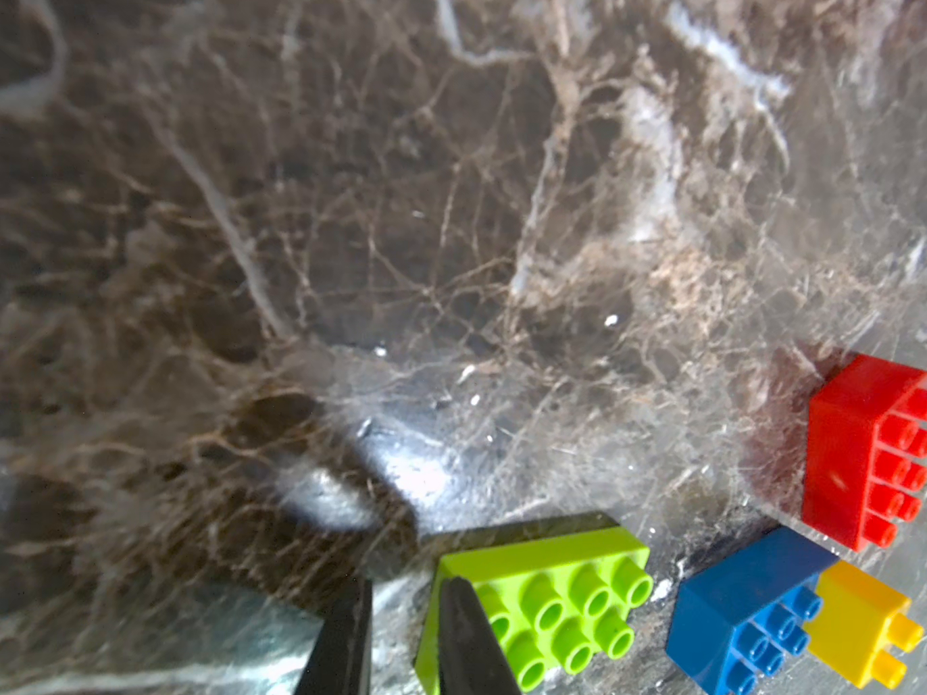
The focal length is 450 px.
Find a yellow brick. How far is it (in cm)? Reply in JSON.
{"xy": [862, 624], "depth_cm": 15.4}
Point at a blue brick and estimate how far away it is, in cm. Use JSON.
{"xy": [744, 604], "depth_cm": 15.2}
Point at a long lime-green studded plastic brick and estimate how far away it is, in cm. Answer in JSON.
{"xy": [560, 590], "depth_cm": 11.0}
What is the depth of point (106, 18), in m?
0.06
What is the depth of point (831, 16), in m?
0.11
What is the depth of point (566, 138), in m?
0.09
